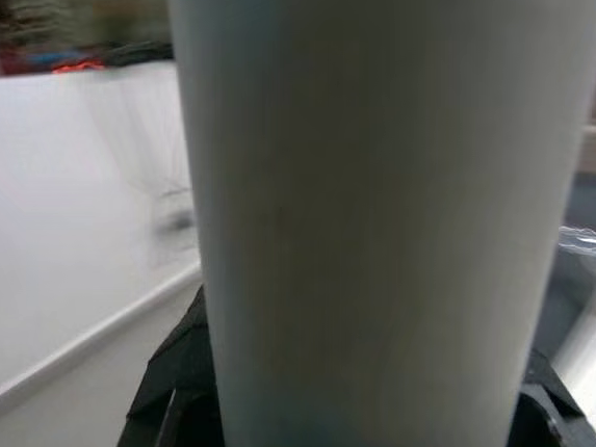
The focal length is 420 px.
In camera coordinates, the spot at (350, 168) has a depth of 5.0 centimetres.
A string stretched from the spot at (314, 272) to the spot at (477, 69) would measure 3.0 centimetres.
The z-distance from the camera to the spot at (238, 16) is 4.9 centimetres.
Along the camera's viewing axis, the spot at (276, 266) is 5.3 centimetres out.
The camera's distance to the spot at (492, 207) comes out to 5.1 centimetres.
